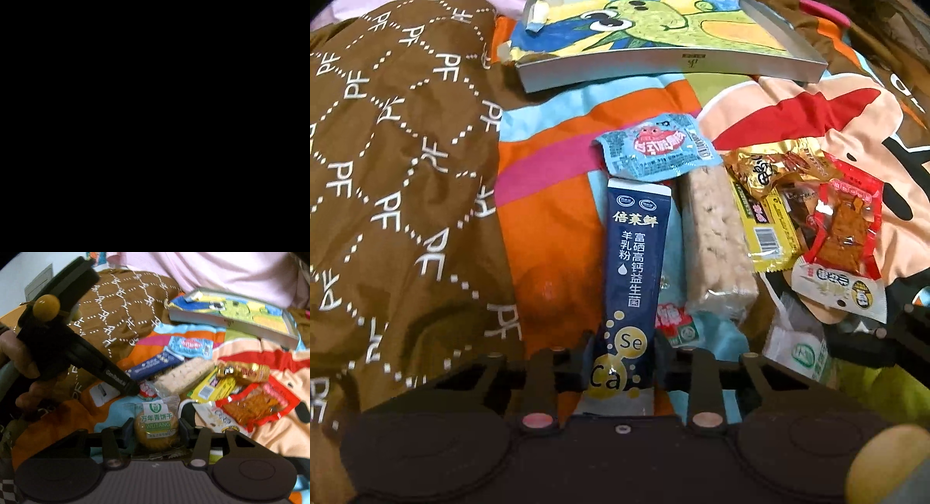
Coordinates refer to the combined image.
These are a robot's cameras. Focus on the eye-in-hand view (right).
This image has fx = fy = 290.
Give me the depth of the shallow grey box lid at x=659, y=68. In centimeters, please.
The distance from the camera to the shallow grey box lid at x=659, y=68 comes out to 23.6 cm.
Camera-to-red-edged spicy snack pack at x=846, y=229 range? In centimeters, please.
Seen from the camera, the red-edged spicy snack pack at x=846, y=229 lies at a depth of 18.2 cm.
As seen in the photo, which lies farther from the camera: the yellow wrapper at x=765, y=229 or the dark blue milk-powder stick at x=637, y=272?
In this photo, of the yellow wrapper at x=765, y=229 and the dark blue milk-powder stick at x=637, y=272, the more distant one is the yellow wrapper.
